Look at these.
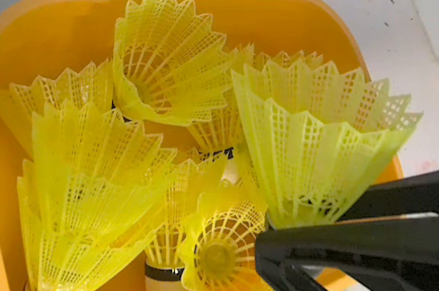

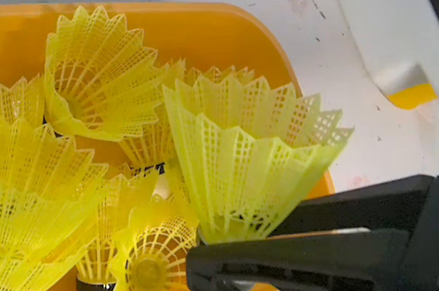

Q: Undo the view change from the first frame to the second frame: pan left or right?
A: left
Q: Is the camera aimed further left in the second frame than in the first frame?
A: no
